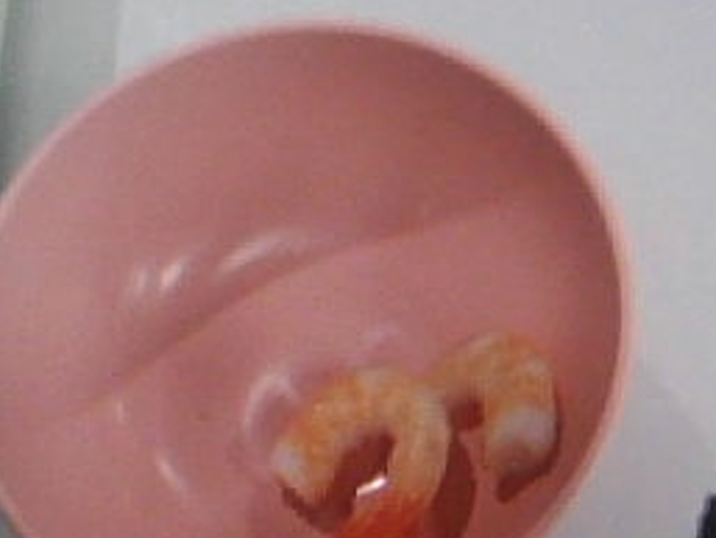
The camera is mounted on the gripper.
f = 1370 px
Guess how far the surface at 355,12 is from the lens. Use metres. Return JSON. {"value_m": 0.364}
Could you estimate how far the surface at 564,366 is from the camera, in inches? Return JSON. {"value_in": 11.2}
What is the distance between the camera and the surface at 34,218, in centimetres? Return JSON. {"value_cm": 28.7}
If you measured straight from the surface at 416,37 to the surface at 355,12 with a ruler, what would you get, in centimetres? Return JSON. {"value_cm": 8.0}
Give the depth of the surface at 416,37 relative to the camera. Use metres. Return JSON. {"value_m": 0.287}
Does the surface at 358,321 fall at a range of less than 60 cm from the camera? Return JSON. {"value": true}
